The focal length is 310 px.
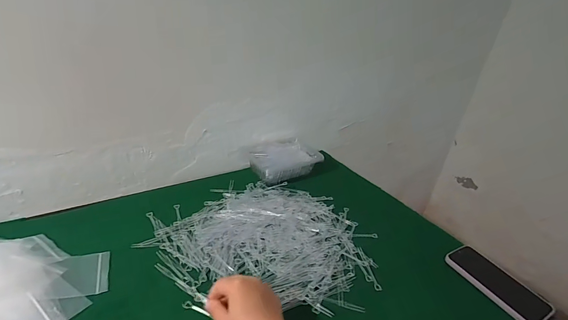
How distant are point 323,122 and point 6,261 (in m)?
0.719

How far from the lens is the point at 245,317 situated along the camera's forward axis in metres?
0.360

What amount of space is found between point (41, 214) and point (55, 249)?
124 mm

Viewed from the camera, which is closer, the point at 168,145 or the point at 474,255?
the point at 474,255

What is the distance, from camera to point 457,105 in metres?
1.226

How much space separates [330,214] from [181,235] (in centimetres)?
29.8

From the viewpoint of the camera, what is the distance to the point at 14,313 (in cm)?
38.9

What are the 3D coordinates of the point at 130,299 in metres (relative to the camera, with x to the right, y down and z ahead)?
(-0.221, 0.200, 0.448)

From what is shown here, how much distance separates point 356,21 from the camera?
0.771m

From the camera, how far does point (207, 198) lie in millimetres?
661

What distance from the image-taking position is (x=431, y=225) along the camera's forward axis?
667mm

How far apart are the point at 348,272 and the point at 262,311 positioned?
0.213m

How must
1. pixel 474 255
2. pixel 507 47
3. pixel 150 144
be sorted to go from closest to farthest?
1. pixel 474 255
2. pixel 150 144
3. pixel 507 47

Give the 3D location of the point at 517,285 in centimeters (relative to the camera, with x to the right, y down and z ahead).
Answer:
(39.6, 21.2, 52.8)

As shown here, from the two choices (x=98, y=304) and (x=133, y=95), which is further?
(x=133, y=95)

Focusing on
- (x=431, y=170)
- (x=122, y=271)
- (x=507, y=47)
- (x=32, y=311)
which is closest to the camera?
(x=32, y=311)

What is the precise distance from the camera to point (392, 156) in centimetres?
123.8

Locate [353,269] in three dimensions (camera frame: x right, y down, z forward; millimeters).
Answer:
(120, 189, 539)

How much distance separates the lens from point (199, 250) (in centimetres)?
53.2

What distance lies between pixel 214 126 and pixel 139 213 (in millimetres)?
241

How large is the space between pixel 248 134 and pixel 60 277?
0.460 m

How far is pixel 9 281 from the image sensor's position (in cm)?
42.4

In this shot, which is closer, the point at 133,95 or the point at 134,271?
the point at 134,271
